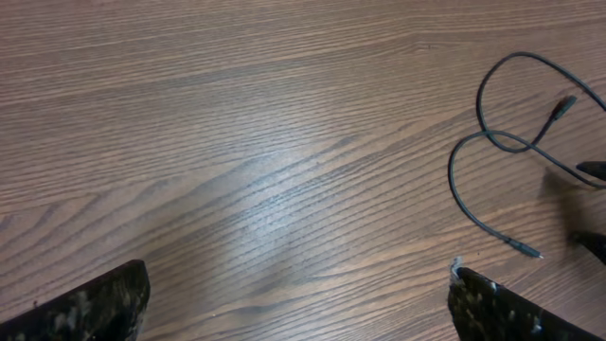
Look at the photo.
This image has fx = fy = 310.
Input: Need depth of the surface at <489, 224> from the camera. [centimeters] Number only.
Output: 33.6
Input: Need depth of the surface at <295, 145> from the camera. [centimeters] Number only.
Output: 30.4
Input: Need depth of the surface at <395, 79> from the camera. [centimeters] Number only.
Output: 34.3
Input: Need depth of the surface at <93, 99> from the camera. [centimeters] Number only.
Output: 27.0
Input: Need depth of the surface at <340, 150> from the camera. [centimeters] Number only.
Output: 31.3
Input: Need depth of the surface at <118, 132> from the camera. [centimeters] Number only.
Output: 27.0
